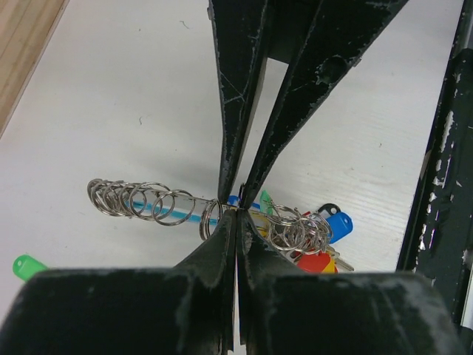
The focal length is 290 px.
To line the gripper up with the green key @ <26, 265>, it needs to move 22.6 cm left.
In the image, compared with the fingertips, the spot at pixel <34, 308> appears lower.
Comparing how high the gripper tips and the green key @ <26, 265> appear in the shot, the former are higher.
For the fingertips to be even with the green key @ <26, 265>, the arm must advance 4.3 cm.
